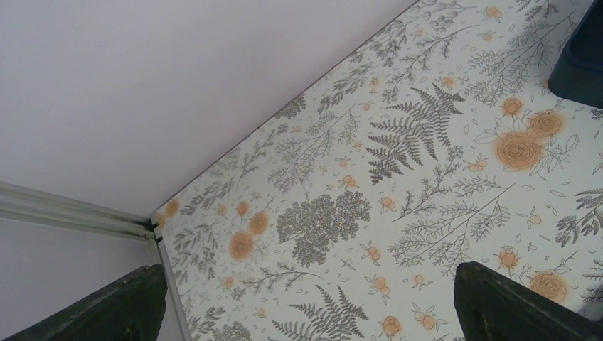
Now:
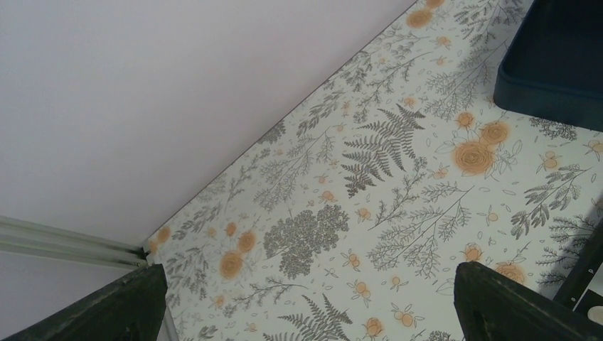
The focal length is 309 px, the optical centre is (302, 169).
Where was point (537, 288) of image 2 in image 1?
[579, 302]
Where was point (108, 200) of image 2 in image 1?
[115, 170]
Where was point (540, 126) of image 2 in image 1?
[602, 120]
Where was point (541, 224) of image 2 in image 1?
[593, 233]
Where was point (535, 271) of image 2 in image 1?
[581, 285]
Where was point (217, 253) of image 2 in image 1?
[227, 232]
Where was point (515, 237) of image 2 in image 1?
[560, 244]
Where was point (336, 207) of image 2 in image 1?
[358, 194]
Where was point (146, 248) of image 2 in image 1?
[154, 220]
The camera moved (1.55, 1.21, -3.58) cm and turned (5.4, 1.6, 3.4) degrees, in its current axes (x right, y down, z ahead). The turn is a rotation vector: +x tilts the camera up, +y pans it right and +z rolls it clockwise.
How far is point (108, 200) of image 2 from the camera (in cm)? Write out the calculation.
Match in image 1: (115, 170)
Lens distortion: small
Without the rotation = (115, 170) rotated by (-5.4, -1.6, -3.4) degrees = (103, 211)
Parallax in y = 211 - 200 = 11 px
Pixels from centre = 211 - 169 = 42 px
Depth = (focal length * move down - pixels from centre * move ahead) / parallax = (309 * 1.21 - 42 * (-3.58)) / 11 = (373.89 - (-150.36)) / 11 = 524.25 / 11 = 47.7 cm
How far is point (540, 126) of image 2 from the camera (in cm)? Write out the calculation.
Match in image 1: (602, 120)
Lens distortion: small
Without the rotation = (602, 120) rotated by (-5.4, -1.6, -3.4) degrees = (580, 134)
Parallax in x = 580 - 540 = 40 px
Pixels from centre = 580 - 302 = 278 px
Depth = (focal length * move right - pixels from centre * move ahead) / parallax = (309 * 1.55 - 278 * (-3.58)) / 40 = (478.95 - (-995.24)) / 40 = 1474.19 / 40 = 36.9 cm
